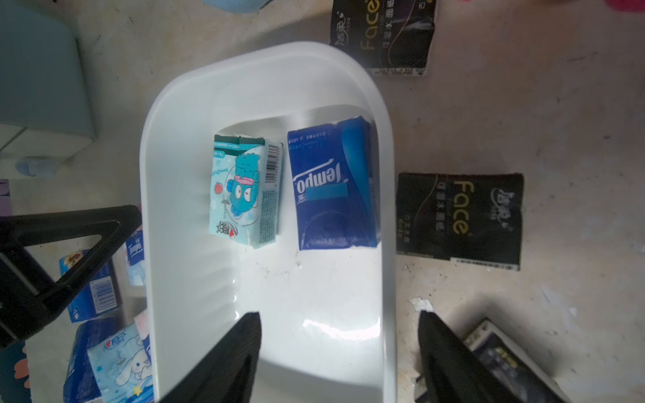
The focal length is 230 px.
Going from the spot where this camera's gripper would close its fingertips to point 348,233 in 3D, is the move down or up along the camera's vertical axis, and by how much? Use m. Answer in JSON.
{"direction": "up", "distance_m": 0.031}

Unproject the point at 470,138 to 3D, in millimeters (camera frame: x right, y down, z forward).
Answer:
(85, -33, 136)

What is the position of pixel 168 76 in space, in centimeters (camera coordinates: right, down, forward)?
(-16.2, -11.4, 22.7)

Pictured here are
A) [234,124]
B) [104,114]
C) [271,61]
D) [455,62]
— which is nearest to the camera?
[271,61]

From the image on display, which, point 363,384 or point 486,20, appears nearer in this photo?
point 486,20

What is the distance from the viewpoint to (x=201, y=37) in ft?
0.684

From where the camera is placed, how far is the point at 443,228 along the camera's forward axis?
0.397 ft

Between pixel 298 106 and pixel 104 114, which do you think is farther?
pixel 104 114

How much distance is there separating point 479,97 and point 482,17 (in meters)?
0.042

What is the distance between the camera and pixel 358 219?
0.134 metres

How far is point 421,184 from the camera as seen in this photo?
12.7 cm

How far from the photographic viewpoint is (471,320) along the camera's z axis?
0.462ft

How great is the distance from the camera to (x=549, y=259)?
12.5cm

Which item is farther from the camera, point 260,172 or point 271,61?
point 260,172

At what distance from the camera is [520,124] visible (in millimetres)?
127

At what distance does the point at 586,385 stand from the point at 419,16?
20.8cm

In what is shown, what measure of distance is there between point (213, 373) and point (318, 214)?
3.51 inches

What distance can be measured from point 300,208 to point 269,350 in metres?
0.132

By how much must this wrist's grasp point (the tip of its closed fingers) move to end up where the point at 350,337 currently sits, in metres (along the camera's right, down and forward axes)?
(0.015, 0.048, 0.075)

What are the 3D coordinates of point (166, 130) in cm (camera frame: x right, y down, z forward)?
(-11.3, -4.4, 15.6)

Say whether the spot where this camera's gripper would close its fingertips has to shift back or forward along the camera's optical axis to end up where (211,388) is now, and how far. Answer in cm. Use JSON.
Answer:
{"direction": "back", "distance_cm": 3.4}

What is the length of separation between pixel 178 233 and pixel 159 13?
21.4cm

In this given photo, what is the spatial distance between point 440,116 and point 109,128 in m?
0.353

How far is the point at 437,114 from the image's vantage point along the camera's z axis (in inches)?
5.59

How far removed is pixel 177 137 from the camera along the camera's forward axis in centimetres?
16.3

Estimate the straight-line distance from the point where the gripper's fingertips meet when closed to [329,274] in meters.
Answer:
0.078

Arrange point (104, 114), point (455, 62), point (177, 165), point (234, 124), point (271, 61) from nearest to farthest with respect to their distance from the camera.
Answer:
point (271, 61), point (455, 62), point (177, 165), point (234, 124), point (104, 114)
